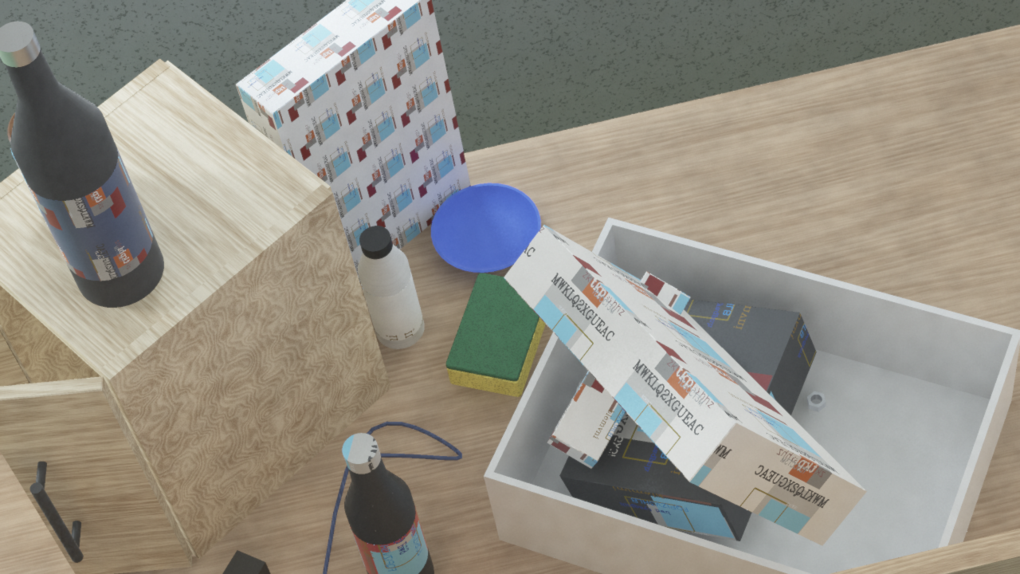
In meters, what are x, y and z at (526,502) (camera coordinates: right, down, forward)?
(0.015, 0.192, 1.898)

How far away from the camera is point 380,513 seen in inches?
72.32

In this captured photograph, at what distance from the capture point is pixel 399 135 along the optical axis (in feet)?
6.802

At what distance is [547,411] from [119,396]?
1.388ft

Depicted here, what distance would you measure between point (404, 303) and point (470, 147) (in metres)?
0.595

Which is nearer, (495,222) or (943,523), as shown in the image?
(943,523)

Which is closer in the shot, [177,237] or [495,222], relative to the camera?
[177,237]

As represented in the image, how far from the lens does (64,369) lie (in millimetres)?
2078

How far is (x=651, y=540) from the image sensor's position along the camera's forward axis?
1.857m

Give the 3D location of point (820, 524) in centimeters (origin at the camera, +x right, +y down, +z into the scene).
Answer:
(25.8, 19.8, 177.2)

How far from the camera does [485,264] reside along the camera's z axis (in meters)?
2.163

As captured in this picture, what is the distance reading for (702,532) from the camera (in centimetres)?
192.1

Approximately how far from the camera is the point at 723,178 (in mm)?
2197

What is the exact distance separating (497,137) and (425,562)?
0.816 meters

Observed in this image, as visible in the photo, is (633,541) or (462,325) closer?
(633,541)

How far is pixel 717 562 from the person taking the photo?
6.033 ft

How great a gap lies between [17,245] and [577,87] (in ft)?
3.002

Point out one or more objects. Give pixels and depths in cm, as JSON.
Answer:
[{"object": "bowl", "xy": [484, 227], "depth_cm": 219.1}]
